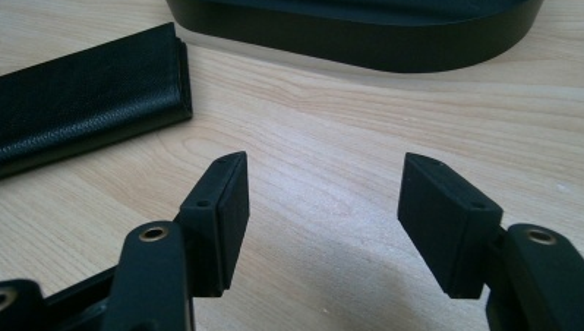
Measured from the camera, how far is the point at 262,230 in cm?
14.1

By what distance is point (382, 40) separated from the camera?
0.575ft

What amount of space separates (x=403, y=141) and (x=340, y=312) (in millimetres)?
86

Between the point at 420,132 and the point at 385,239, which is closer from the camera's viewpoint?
the point at 385,239

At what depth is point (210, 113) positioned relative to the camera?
19.4 centimetres

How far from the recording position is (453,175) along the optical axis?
83 mm

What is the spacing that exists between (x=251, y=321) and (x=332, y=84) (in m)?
0.135

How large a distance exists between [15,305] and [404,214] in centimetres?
9.1

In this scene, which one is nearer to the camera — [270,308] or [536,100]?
[270,308]

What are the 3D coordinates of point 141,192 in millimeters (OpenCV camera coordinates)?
(-78, 14, 166)

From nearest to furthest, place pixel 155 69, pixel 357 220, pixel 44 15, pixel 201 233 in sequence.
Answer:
pixel 201 233 < pixel 357 220 < pixel 155 69 < pixel 44 15

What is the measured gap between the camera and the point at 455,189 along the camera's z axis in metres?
0.075

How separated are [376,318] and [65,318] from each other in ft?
0.305

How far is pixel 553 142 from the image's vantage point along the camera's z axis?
0.465 feet

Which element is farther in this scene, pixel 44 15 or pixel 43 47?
pixel 44 15

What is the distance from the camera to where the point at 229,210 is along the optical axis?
3.05 inches

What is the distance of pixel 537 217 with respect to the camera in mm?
123

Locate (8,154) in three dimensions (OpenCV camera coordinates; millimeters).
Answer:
(-158, -6, 179)

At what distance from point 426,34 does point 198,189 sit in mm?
147

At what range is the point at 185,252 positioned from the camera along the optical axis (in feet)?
0.209

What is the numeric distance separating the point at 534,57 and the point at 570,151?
0.068 m

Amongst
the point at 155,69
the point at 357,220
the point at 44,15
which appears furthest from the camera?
the point at 44,15

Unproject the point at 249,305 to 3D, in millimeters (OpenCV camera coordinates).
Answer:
(-16, 54, 122)
